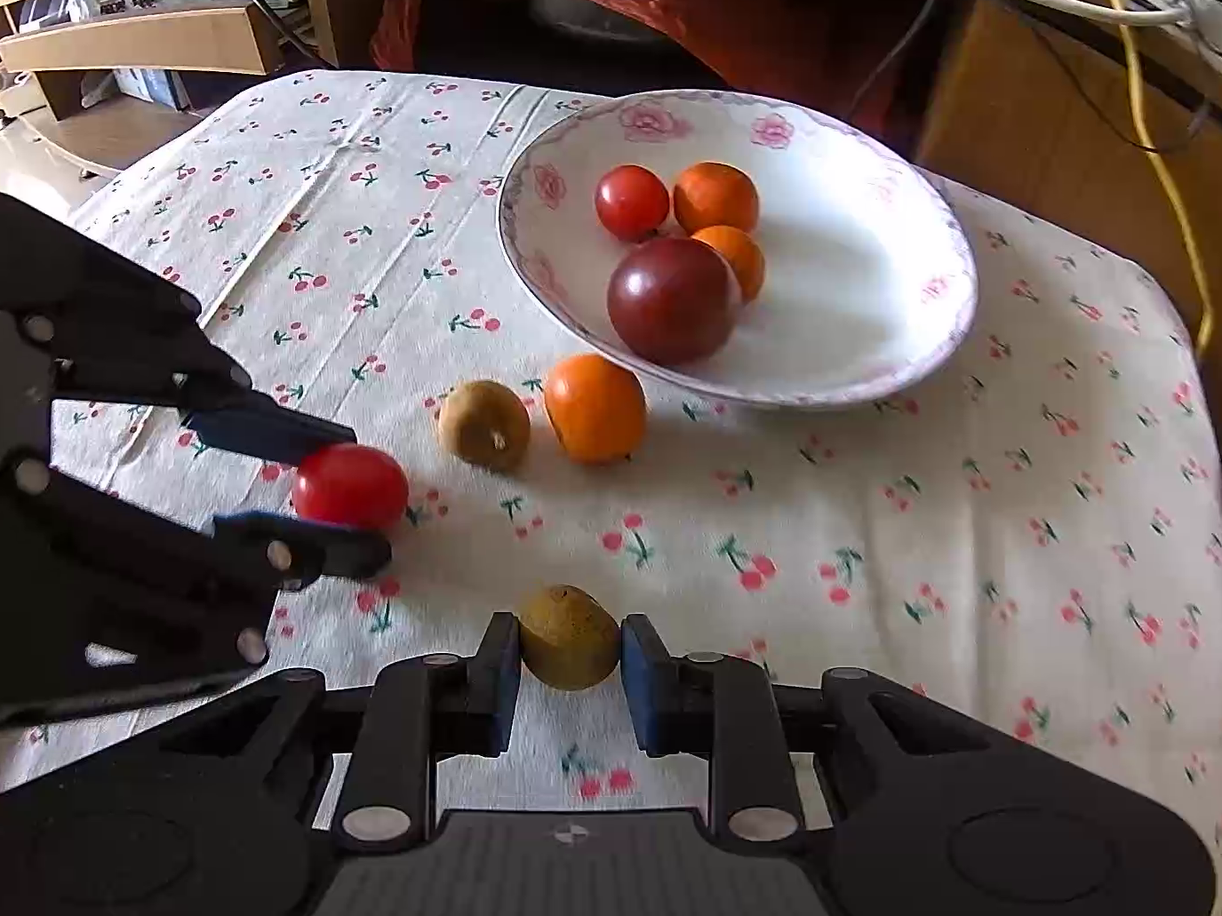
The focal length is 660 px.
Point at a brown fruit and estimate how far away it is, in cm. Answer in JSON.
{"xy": [570, 635], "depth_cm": 14.5}
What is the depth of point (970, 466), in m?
0.204
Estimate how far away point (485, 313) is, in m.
0.244
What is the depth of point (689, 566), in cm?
19.3
